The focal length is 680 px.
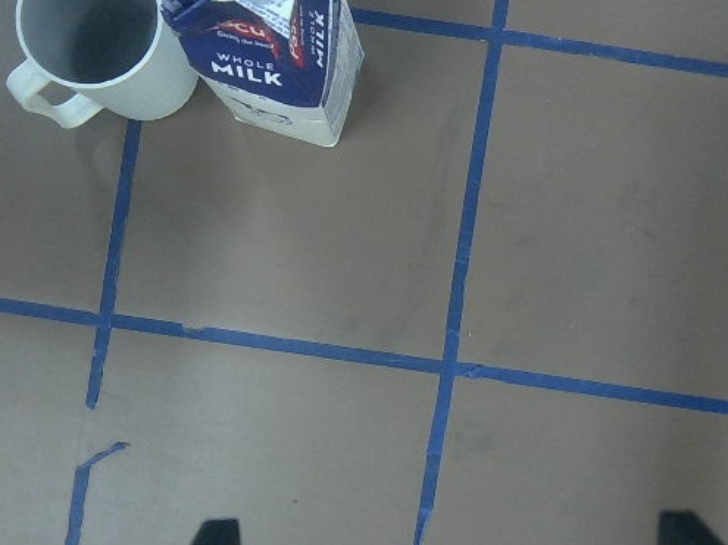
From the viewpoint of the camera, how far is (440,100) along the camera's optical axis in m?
0.485

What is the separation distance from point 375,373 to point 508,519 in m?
0.141

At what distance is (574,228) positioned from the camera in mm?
482

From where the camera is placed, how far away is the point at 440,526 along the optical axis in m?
0.484

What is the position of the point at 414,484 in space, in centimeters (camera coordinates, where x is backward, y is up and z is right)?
(-48.5, -15.1, 3.6)

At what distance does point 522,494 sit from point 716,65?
33.6cm

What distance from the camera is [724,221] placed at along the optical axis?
47.8cm

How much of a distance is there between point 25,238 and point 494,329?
0.338 m

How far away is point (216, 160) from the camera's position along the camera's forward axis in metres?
0.490

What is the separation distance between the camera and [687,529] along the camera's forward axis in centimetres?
13.1

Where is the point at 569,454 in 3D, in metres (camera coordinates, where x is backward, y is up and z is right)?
(-0.481, -0.130, 0.147)

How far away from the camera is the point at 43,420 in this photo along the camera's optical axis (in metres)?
0.493

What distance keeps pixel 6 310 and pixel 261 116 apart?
9.09 inches

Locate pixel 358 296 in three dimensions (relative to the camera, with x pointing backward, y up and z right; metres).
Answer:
(-0.486, -0.017, -0.004)

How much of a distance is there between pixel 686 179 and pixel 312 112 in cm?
27.4

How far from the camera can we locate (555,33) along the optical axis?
0.482 m

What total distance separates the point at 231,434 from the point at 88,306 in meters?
0.135

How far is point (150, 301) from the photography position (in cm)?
49.1
